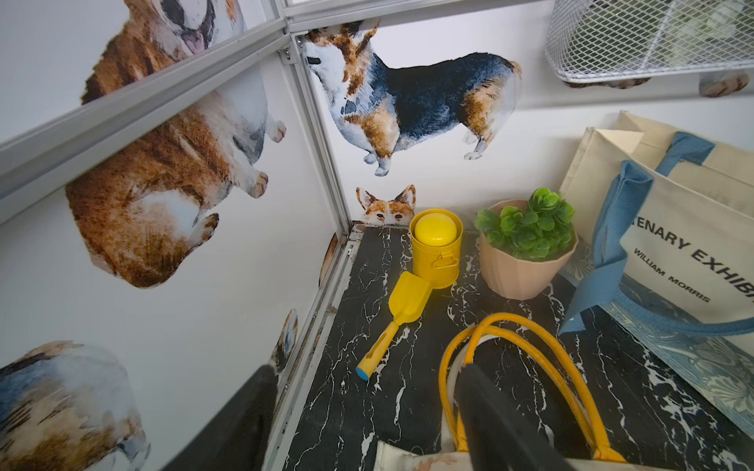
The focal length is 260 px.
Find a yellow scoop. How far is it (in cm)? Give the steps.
Location: (409, 296)
Edges: (378, 363), (418, 277)
Span in the image = √((418 − 378)² + (363 − 277)²) = 95 px
True span ≈ 16.1 cm
Distance = focal length × true span / span in the image = 260 × 16.1 / 95 = 44.1 cm
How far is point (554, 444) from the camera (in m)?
0.334
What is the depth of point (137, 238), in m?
0.239
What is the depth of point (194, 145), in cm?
28.4
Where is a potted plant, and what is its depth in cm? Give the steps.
Location: (527, 238)
Edges: (522, 200), (534, 297)
Span in the image = √((534 − 522)² + (297 − 200)²) = 98 px
True span ≈ 15.2 cm
Distance = focal length × true span / span in the image = 260 × 15.2 / 98 = 40.3 cm
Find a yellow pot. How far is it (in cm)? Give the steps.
Location: (436, 260)
Edges: (412, 249), (460, 249)
Span in the image = 460 − 412 = 48 px
True span ≈ 8.0 cm
Distance = focal length × true span / span in the image = 260 × 8.0 / 48 = 43.3 cm
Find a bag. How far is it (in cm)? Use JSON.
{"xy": [666, 218], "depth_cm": 30.2}
